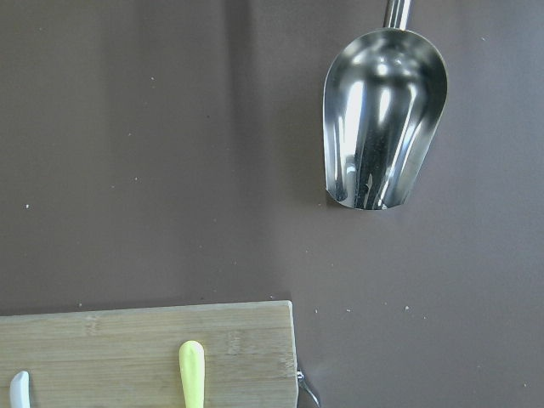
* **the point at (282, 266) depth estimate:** 36.0 centimeters
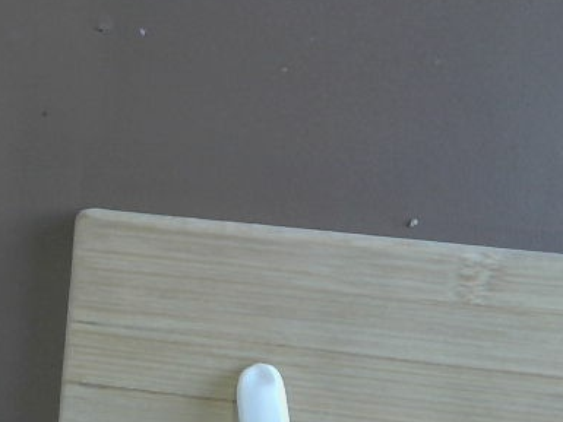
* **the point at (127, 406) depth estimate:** 24.4 centimeters
